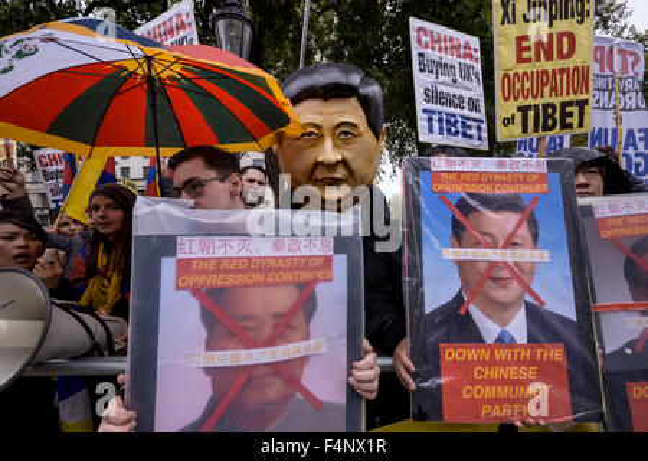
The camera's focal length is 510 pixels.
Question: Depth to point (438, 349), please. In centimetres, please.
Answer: 123.3 cm.

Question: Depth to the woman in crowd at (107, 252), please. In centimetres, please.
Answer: 206.7 cm.

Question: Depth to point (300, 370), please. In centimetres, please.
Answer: 116.7 cm.

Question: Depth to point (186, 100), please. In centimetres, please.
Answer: 208.5 cm.

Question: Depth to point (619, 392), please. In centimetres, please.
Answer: 128.0 cm.

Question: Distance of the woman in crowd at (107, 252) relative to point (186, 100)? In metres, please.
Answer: 0.705 m.

